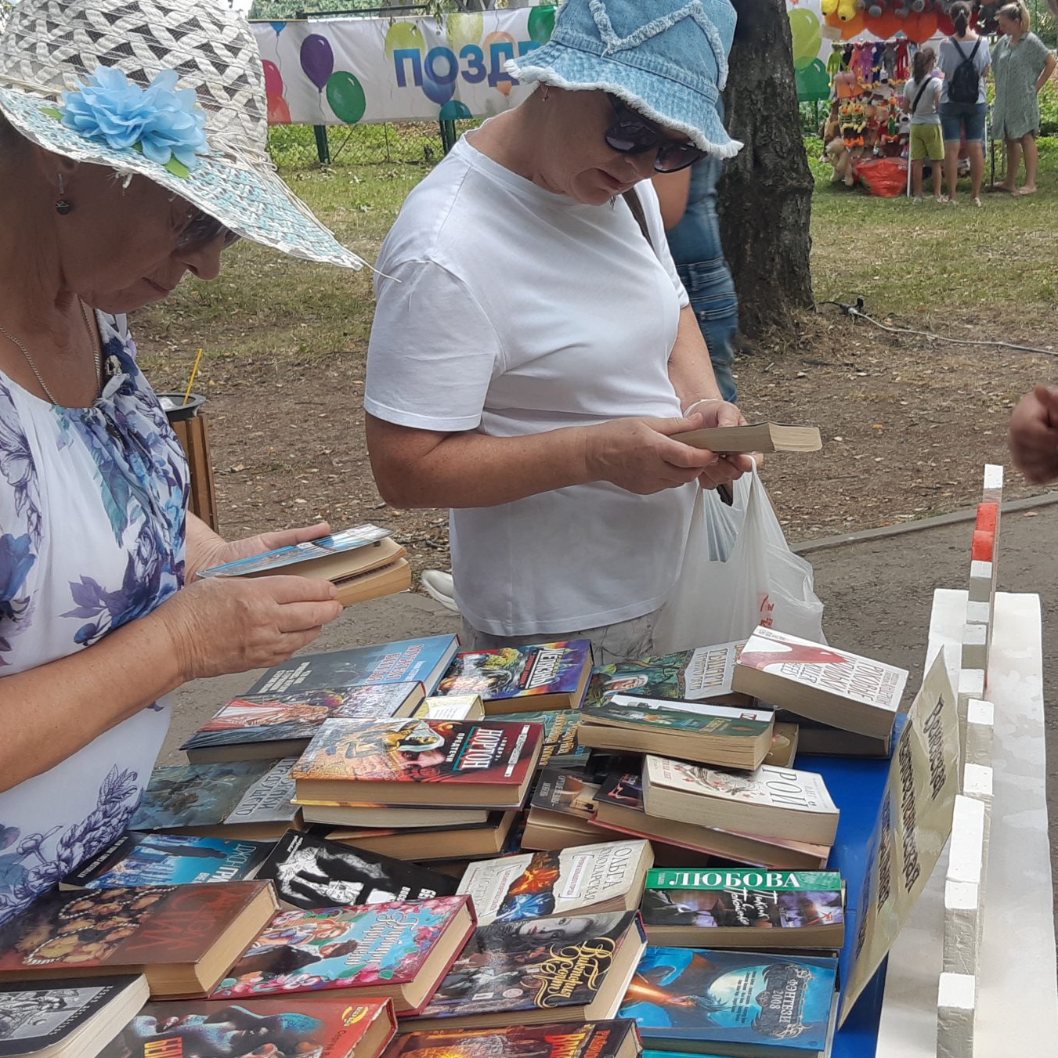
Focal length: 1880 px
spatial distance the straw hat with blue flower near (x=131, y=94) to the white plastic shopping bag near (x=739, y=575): 86cm
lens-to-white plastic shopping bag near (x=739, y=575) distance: 194cm
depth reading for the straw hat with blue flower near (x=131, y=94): 131cm
